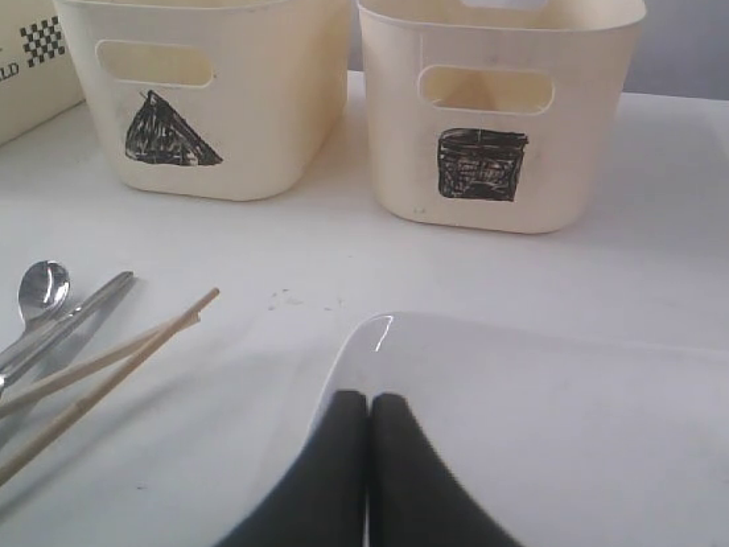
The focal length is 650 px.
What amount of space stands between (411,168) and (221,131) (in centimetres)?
14.0

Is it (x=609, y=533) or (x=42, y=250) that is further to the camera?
(x=42, y=250)

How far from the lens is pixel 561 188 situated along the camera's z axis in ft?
1.450

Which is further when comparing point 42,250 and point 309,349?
point 42,250

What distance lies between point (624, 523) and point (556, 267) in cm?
19.1

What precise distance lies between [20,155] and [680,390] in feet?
1.859

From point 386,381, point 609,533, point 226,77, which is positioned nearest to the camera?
point 609,533

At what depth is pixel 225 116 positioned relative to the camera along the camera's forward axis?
0.460m

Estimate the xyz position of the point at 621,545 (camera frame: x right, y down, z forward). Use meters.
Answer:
(0.109, 0.115, 0.280)

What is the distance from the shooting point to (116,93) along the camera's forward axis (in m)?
0.466

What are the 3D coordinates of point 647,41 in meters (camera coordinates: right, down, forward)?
(0.303, -0.248, 0.696)

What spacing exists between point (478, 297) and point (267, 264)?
0.479 feet

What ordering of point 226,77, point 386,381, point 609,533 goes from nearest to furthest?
point 609,533, point 386,381, point 226,77

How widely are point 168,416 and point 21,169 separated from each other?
1.133ft

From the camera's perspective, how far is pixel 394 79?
1.342 ft

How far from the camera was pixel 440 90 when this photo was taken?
43.6 cm

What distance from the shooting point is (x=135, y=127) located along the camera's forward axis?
484mm

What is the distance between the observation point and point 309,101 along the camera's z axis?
513 mm

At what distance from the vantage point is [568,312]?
40.3 centimetres

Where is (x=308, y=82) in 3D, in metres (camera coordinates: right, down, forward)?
(-0.043, -0.146, 0.495)

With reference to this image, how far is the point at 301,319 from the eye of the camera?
0.403m

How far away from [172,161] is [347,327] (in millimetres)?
208

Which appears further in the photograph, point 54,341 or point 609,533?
point 54,341
